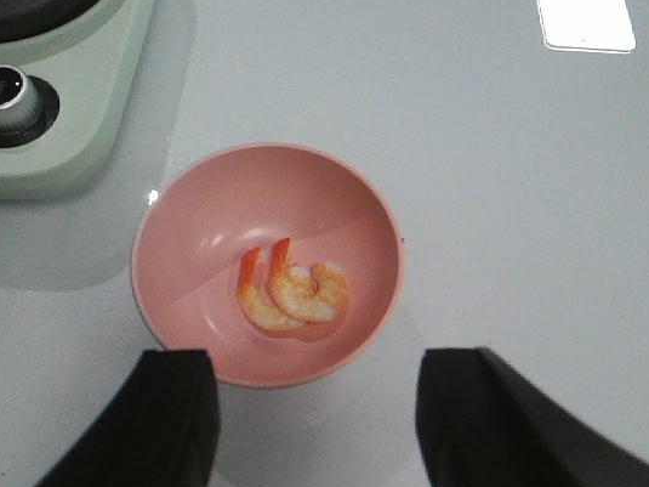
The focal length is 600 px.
**How much farther from the camera is the shrimp at (288,292) than pixel (181,395)? I need it in inches.**
9.4 inches

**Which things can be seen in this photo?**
A bowl, shrimp, a pale green object with a knob, a white object at the edge, and dark gripper fingers.

**Estimate how far from the lens the pink bowl at (197,222) is. I need it in inches.**
13.2 inches

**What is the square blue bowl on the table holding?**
The bowl is round and pink; it holds shrimp.

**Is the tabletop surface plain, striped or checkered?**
Plain

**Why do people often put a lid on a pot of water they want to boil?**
A lid traps heat, so the water boils sooner.

